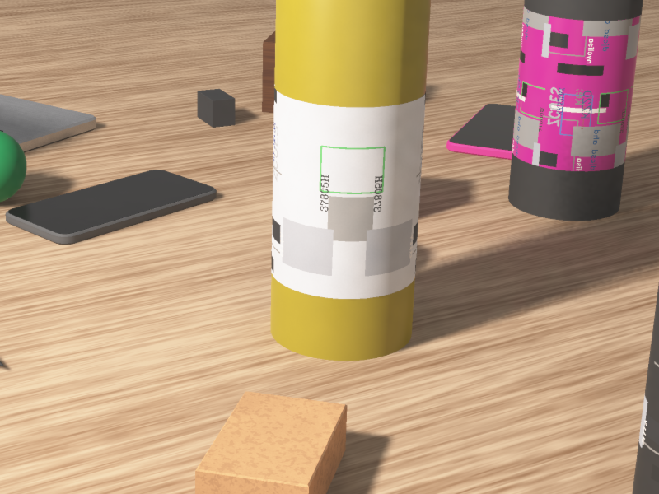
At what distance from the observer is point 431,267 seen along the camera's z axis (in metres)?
0.964

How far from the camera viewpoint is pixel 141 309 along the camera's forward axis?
880 millimetres

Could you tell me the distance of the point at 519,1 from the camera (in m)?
1.886

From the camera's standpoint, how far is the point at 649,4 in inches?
74.51

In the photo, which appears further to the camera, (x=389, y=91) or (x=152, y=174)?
(x=152, y=174)

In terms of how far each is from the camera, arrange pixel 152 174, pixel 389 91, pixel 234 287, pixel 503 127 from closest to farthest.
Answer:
1. pixel 389 91
2. pixel 234 287
3. pixel 152 174
4. pixel 503 127

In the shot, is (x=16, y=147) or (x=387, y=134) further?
(x=16, y=147)

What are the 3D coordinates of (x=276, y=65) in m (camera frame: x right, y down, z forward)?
(-0.030, -0.104, 0.790)

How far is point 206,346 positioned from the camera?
833mm

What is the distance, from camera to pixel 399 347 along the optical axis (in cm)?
83.5

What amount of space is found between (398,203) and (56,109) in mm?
559

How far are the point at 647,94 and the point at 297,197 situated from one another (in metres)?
0.739

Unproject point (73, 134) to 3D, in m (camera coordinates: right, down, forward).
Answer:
(-0.226, -0.100, 1.225)

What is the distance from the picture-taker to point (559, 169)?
1.049m

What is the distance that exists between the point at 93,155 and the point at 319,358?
0.433 meters

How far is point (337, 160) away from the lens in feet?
2.544

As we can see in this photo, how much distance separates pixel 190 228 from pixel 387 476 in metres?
0.373
